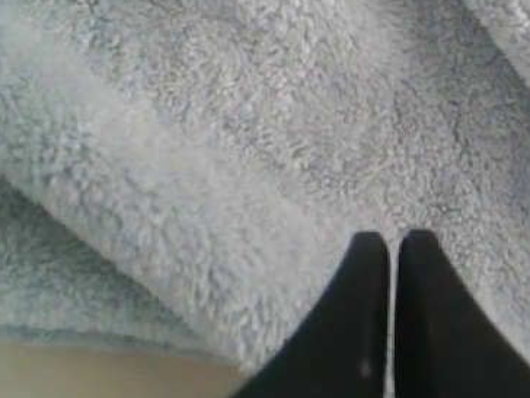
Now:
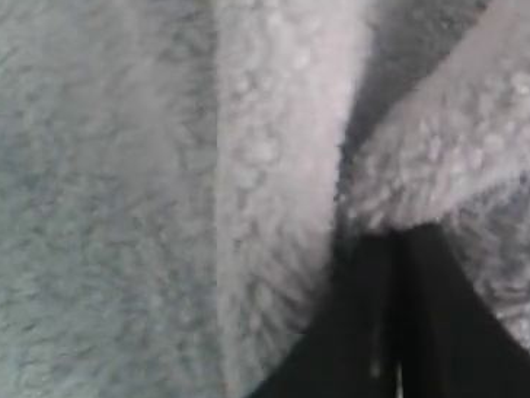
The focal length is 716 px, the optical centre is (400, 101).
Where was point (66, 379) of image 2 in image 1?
out of view
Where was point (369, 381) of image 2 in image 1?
on the gripper
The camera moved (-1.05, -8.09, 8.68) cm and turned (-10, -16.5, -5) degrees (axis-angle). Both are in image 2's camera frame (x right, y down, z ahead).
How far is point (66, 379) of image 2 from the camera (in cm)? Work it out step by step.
Match in image 1: out of view, so can't triangulate
Estimated depth ≈ 12.7 cm
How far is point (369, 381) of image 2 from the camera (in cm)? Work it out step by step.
Match in image 1: it moves with the camera, so can't triangulate
Estimated depth ≈ 7.5 cm
